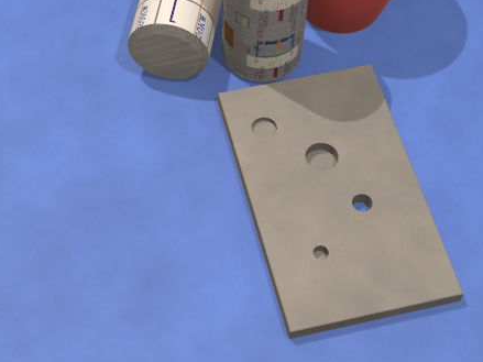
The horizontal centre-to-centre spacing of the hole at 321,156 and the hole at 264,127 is 4.1 cm.
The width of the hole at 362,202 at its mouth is 1.3 cm.
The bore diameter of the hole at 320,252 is 0.9 cm.
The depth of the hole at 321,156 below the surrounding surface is 0.8 cm.
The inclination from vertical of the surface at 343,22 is 15 degrees.
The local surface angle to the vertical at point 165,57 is 0 degrees.
